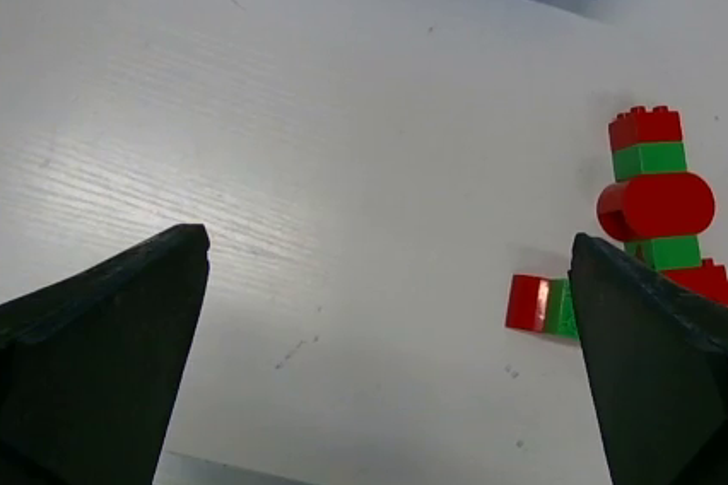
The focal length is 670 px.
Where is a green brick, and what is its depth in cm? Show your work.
Position in the image: (645, 159)
Opposite edges: (615, 165), (684, 154)
Size in the image = √((684 - 615)² + (165 - 154)²) = 70 px
True size ≈ 4.1 cm
Depth = focal length × true size / size in the image = 670 × 4.1 / 70 = 39.2 cm
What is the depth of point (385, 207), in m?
0.391
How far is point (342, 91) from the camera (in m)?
0.397
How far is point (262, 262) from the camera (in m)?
0.371
